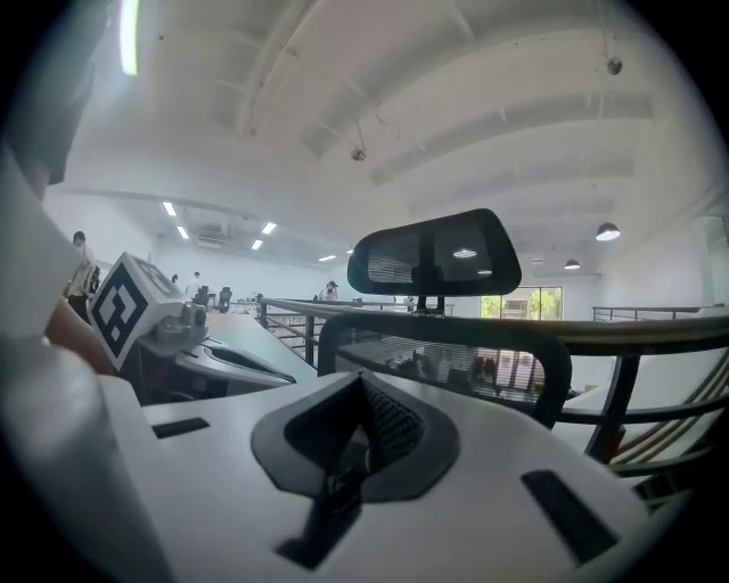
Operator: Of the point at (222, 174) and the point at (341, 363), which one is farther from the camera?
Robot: point at (222, 174)
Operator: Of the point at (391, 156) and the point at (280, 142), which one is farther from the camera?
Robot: point at (391, 156)
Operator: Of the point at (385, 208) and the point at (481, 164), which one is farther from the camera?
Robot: point at (385, 208)
